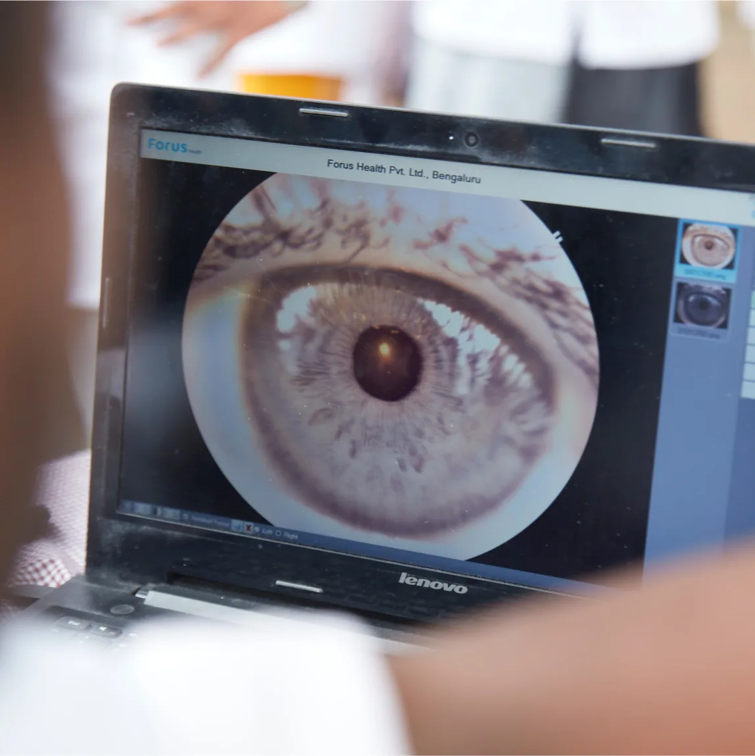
Seen from the camera, the orange container located at (x=292, y=85) lies at a depth of 158cm.
